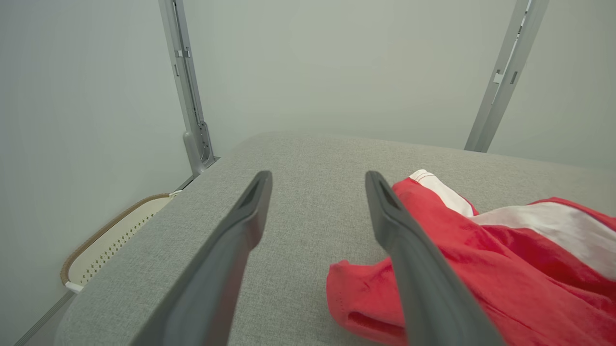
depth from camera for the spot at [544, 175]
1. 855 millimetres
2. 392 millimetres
2. 392 millimetres

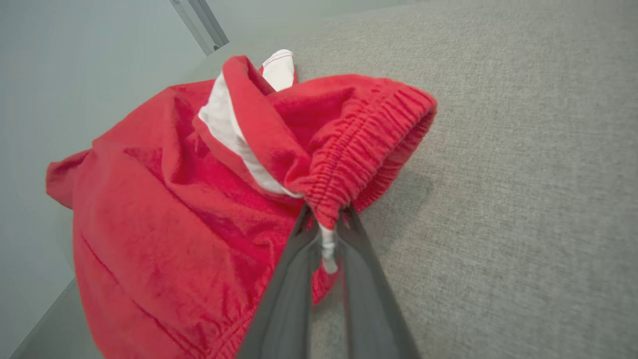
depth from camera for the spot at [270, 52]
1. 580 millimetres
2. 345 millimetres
2. 345 millimetres

